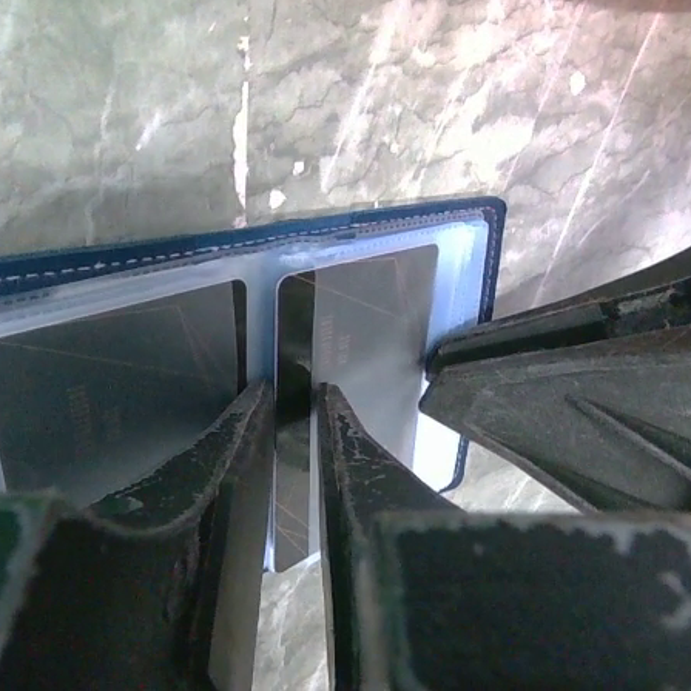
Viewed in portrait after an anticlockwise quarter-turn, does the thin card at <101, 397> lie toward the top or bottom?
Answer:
bottom
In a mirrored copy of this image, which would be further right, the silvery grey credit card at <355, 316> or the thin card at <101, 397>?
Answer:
the thin card
